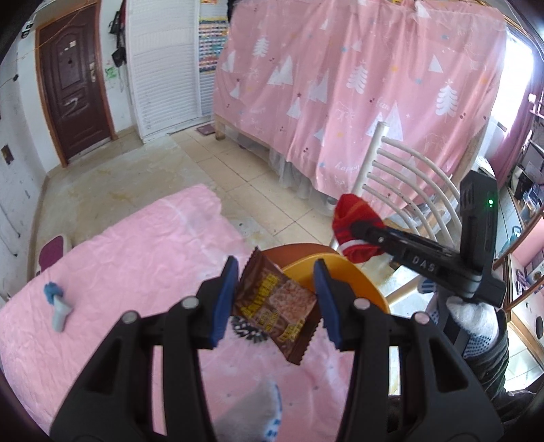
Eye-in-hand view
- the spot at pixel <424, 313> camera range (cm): 6.2
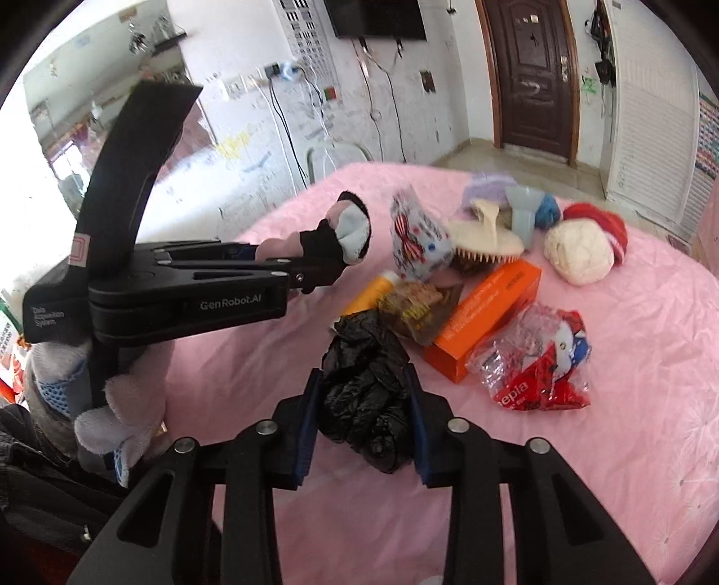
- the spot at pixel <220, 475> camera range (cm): 6.1
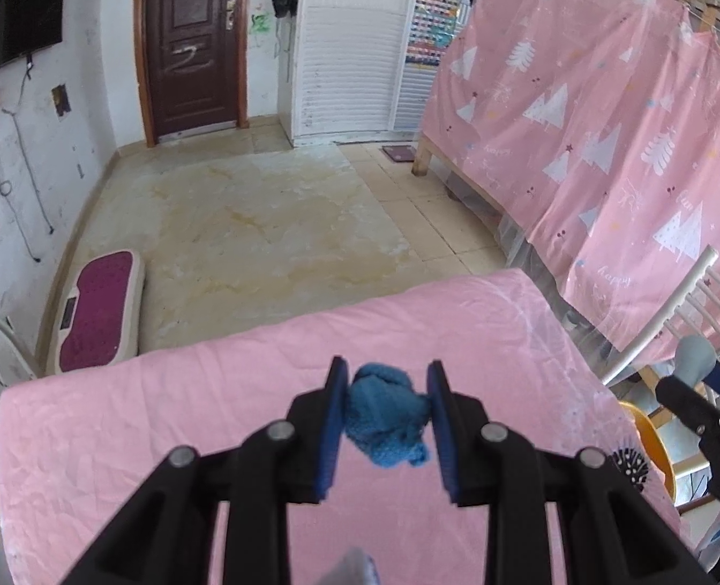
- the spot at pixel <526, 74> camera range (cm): 111.4
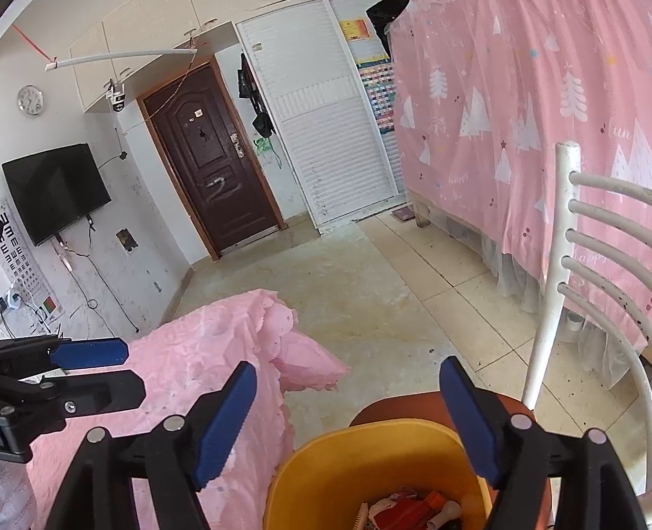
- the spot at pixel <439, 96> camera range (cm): 122.4
